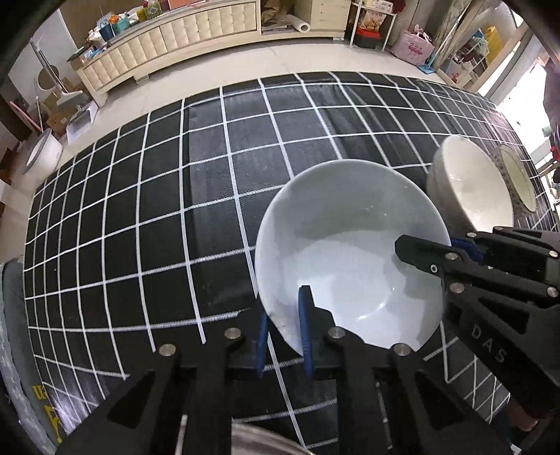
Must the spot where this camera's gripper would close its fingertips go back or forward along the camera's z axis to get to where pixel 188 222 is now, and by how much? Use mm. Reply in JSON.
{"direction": "forward", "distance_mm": 42}

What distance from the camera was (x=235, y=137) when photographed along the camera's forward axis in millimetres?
198

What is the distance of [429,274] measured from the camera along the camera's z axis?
0.362ft

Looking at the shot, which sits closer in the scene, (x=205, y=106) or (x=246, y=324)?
(x=246, y=324)

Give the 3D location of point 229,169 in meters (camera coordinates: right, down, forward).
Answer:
(-0.050, -0.060, 0.187)

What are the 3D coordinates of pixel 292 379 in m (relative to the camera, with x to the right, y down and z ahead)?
(0.007, 0.113, 0.140)

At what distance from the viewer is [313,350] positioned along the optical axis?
7.1 cm

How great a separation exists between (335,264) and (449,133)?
28.3 cm

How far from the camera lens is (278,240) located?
118mm

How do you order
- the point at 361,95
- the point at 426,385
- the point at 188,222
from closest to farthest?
the point at 426,385
the point at 188,222
the point at 361,95

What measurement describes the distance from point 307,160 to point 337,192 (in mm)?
75

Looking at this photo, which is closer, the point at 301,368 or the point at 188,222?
the point at 301,368

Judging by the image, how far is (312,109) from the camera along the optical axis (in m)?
0.213

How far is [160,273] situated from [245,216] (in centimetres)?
9.0

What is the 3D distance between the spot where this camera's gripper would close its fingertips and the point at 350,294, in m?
0.047

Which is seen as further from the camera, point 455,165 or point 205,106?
point 205,106

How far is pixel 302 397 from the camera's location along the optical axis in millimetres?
135

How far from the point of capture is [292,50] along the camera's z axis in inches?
37.08

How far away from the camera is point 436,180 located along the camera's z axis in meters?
0.142

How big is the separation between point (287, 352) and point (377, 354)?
0.318ft

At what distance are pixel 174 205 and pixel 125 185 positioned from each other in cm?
7.7

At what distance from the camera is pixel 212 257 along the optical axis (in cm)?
16.5

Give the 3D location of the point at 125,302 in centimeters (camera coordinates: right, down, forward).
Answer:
(-14.4, 6.2, 15.0)

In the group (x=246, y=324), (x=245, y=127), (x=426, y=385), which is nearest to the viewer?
(x=426, y=385)

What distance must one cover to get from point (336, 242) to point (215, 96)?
8.98 inches

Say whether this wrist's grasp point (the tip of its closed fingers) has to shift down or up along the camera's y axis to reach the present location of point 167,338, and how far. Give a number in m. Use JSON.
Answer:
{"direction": "down", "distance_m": 0.052}

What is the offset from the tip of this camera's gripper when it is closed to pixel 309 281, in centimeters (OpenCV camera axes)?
(1.7, -0.5, 0.6)
